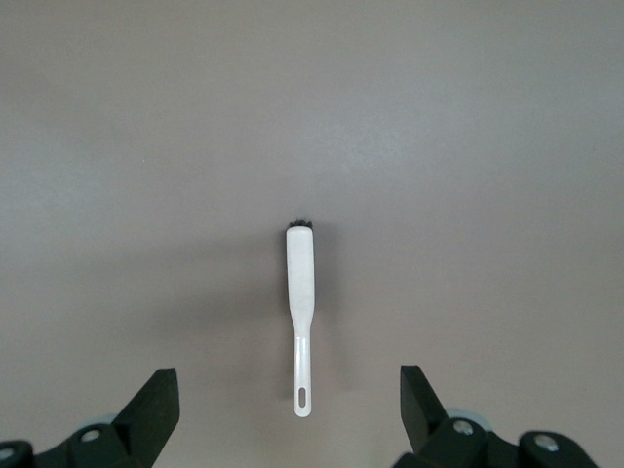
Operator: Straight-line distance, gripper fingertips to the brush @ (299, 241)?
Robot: About 382 mm
